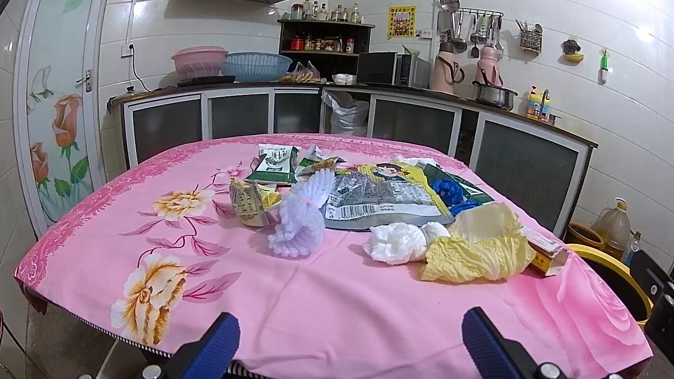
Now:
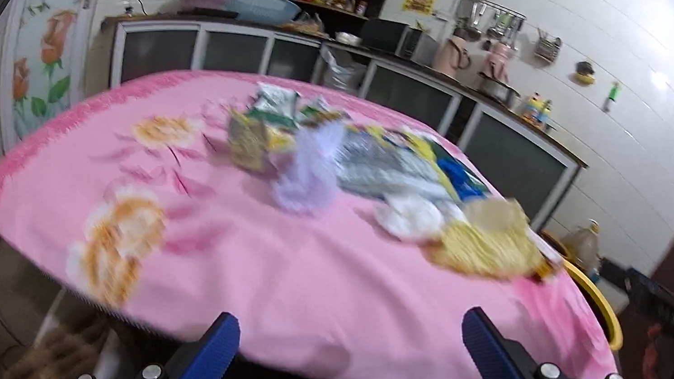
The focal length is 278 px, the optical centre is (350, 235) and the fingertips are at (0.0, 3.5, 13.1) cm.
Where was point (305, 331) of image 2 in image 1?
[297, 349]
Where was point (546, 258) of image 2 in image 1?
[544, 251]
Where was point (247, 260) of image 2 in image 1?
[252, 300]
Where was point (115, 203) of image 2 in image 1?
[147, 269]
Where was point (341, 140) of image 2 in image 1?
[333, 184]
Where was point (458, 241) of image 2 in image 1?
[442, 255]
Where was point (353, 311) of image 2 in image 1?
[339, 331]
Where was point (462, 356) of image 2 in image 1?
[449, 360]
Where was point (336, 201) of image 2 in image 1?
[328, 240]
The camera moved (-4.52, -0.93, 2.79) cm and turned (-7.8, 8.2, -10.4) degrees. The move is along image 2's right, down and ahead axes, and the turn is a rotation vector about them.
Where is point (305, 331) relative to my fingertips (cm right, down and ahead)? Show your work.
In image 1: (297, 349)
Lens distortion: small
Without the rotation = (297, 349) rotated by (7.8, -8.2, 10.4) degrees = (241, 296)
Parallax in x = 241 − 305 = -64 px
Pixels from centre = 241 − 350 = -109 px
Depth = (focal length × move right − pixels from centre × move ahead) / parallax = (278 × (-4.52) − (-109) × 2.79) / (-64) = (-1256.56 − (-304.11)) / (-64) = -952.45 / (-64) = 14.9 cm
Right of the camera ≈ -2.6 cm
Down from the camera ≈ 5.4 cm
From the fingertips = (right, down, depth) − fingertips = (-2.6, 5.4, 14.9) − (0.0, 3.5, 13.1) = (-2.6, 1.9, 1.8) cm
Would the fingertips close on that exact spot? no
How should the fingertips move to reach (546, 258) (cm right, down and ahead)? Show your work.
In image 1: (544, 251)
Lens distortion: too large to triangulate
Estimated depth ≈ 24.7 cm
Right of the camera ≈ 21.2 cm
Down from the camera ≈ 2.4 cm
From the fingertips = (right, down, depth) − fingertips = (21.2, 2.4, 24.7) − (0.0, 3.5, 13.1) = (21.2, -1.1, 11.6) cm
Would the fingertips close on that exact spot? no
